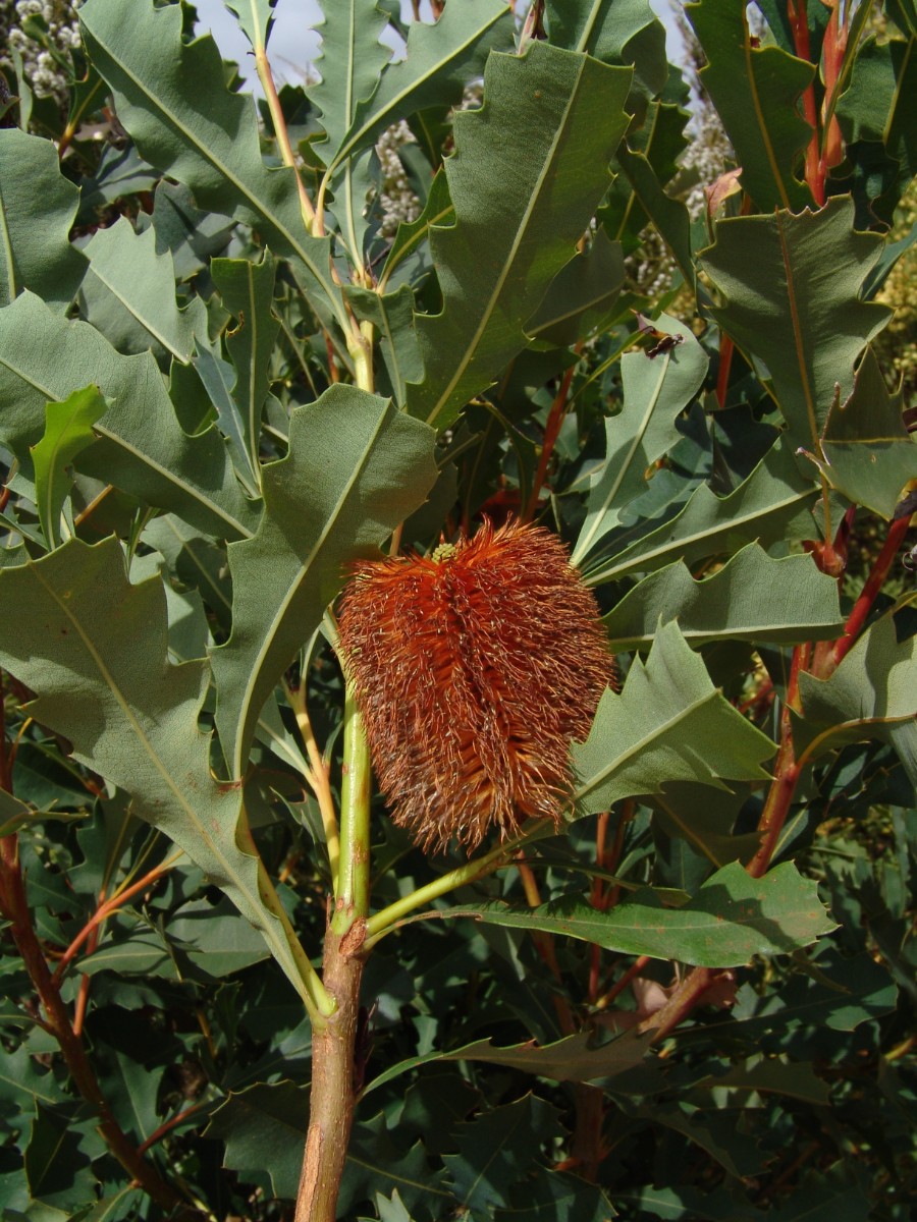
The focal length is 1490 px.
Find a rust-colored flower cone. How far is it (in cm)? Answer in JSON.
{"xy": [473, 678], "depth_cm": 47.2}
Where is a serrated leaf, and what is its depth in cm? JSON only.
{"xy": [687, 928], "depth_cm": 45.3}
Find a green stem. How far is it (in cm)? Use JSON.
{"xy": [354, 823], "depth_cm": 49.4}
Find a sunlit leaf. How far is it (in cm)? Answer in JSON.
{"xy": [515, 212], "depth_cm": 43.0}
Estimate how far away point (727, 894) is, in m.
0.456
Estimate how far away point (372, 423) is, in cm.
42.6
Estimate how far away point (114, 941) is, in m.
0.639
